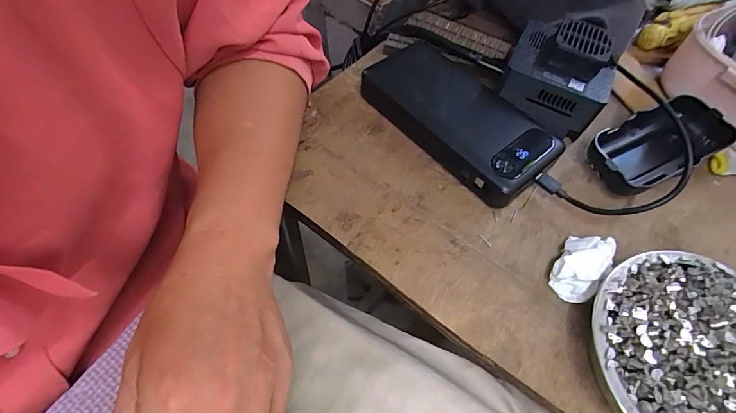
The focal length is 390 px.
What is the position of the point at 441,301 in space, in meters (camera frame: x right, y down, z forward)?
(0.045, 0.058, 0.234)

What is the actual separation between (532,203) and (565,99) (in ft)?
0.259

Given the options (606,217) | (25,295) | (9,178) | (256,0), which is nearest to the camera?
(9,178)

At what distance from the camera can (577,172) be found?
0.956 feet

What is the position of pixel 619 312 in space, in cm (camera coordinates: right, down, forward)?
(13.7, 5.8, 21.0)

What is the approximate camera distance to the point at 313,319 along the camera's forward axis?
10.07 inches

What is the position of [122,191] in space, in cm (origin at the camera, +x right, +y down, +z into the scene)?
(-14.8, -0.9, 23.2)

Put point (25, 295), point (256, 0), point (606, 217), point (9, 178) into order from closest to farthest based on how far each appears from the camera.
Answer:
point (9, 178) < point (25, 295) < point (256, 0) < point (606, 217)

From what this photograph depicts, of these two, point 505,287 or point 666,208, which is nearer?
point 505,287

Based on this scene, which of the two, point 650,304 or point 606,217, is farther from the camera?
point 606,217

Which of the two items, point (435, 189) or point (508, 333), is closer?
point (508, 333)

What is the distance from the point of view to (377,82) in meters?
0.305

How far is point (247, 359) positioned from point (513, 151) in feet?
0.687

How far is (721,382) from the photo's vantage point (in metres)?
0.192

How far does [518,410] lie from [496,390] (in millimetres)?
18

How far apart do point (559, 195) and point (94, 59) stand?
0.932ft

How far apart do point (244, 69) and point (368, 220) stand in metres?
0.128

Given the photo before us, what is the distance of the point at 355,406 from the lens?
225mm

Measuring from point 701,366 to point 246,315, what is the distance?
0.232 meters

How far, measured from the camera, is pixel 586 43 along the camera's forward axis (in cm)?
27.9

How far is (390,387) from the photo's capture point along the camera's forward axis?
9.23 inches

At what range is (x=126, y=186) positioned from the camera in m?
0.232

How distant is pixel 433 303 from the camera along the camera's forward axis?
0.234m
